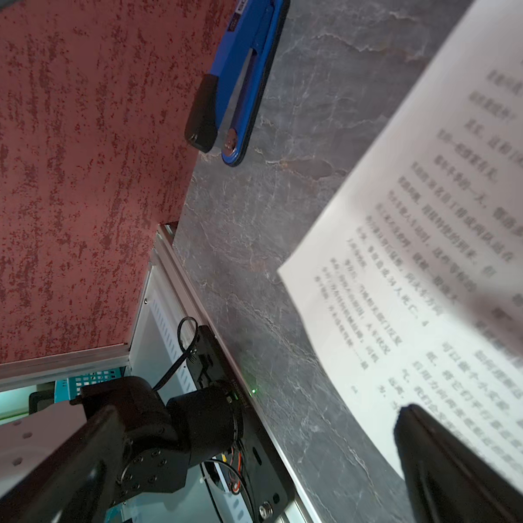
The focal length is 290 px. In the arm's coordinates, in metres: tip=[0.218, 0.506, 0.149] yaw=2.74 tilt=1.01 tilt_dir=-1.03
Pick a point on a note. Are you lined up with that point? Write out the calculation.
Note: at (480, 276)
Going straight down, the gripper lands at: (432, 357)
Gap right in the picture ≈ 0.025 m
Gap up in the picture ≈ 0.045 m
Picture right, in the arm's axes = (cos(yaw), sin(yaw)) = (cos(2.74), sin(2.74)) = (-0.920, 0.391)
Picture up, in the arm's axes = (-sin(yaw), cos(yaw)) = (-0.391, -0.920)
Move = gap right · picture right + gap up · picture up = 0.025 · (-0.920, 0.391) + 0.045 · (-0.391, -0.920) = (-0.041, -0.032) m
Goal = tip + move = (0.218, 0.506) + (-0.041, -0.032) = (0.177, 0.474) m
Length of the move = √((-0.041)² + (-0.032)²) = 0.052 m
Lined up (within 0.02 m)? 0.052 ≥ 0.02, so no
